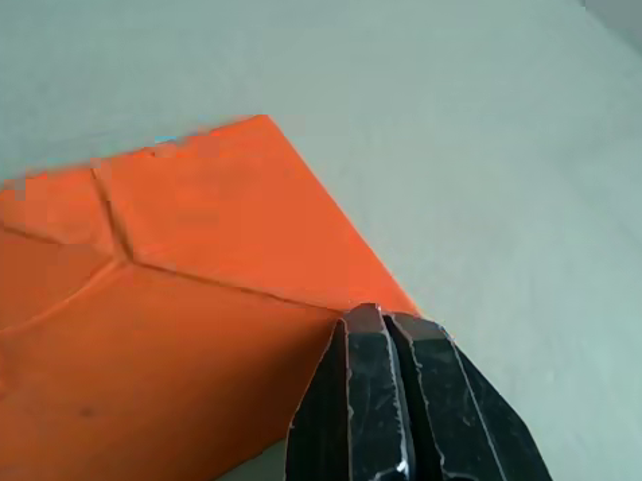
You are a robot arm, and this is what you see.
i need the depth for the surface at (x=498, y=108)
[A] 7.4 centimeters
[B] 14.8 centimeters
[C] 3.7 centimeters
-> [B] 14.8 centimeters
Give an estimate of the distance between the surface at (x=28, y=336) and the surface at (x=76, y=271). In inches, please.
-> 0.6 inches
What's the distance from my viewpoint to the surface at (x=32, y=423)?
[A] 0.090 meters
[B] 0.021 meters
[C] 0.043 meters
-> [A] 0.090 meters
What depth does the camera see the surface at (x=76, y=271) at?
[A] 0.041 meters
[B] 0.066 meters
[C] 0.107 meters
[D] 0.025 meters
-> [C] 0.107 meters
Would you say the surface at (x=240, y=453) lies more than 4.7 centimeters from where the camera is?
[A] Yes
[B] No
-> [A] Yes
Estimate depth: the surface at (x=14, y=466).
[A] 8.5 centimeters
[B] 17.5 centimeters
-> [A] 8.5 centimeters
